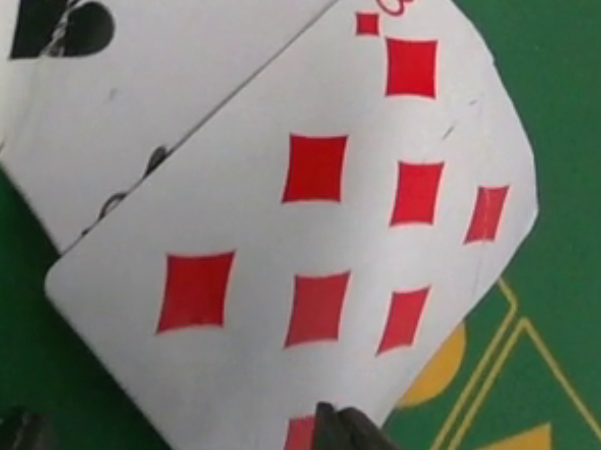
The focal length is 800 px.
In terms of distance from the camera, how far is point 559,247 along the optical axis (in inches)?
6.77

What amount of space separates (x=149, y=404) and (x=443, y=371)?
0.063 metres

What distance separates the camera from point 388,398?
0.135 m

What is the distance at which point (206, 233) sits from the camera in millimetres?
107

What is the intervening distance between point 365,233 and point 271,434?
3.3cm

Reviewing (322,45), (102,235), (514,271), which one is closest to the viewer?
(102,235)

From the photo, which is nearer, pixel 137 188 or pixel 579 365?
pixel 137 188

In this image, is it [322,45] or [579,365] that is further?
[579,365]

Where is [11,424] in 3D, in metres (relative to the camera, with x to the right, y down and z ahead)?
(-0.031, 0.021, 0.082)

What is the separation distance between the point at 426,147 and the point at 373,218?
0.054 feet

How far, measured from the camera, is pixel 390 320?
0.428ft

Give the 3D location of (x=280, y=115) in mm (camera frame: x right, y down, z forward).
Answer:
(-3, -16, 115)

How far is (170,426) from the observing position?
0.348 ft

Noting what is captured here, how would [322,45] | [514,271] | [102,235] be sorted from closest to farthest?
[102,235], [322,45], [514,271]

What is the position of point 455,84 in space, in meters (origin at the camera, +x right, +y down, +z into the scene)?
(0.025, -0.024, 0.138)

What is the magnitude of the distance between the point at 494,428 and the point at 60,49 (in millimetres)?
109

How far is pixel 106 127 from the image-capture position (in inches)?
3.90

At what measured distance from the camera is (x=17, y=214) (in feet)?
0.308

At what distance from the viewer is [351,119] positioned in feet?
0.404

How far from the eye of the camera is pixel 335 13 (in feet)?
0.406

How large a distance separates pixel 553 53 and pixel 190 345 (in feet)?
0.344
